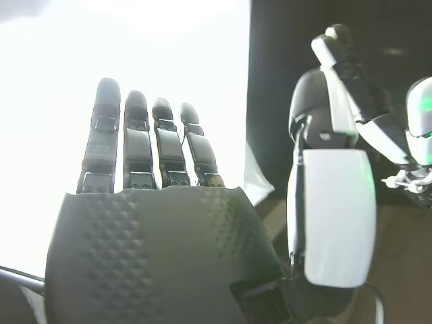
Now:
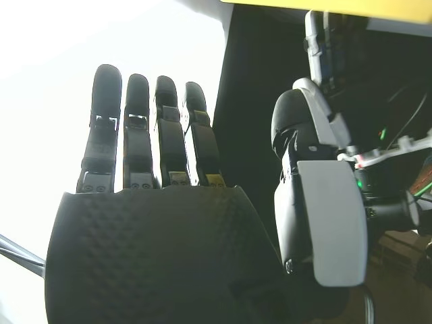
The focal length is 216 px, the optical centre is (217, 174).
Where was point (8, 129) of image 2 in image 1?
[42, 210]
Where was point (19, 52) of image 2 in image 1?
[15, 138]
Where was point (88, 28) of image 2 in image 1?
[72, 72]
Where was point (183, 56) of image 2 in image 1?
[196, 46]
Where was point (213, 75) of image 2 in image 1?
[239, 51]
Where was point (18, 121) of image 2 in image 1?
[47, 200]
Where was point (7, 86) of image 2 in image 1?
[21, 176]
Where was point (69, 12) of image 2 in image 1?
[44, 65]
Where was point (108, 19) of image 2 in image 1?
[90, 49]
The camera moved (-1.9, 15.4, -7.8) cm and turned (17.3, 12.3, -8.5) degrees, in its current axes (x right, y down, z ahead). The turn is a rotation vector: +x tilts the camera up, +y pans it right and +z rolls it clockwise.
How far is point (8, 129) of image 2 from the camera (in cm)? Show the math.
Same point in image 1: (42, 210)
Lens distortion: too large to triangulate
Estimated depth ~ 29.3 cm
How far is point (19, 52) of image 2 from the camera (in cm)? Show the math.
Same point in image 1: (15, 138)
Lens distortion: too large to triangulate
Estimated depth ~ 28.0 cm
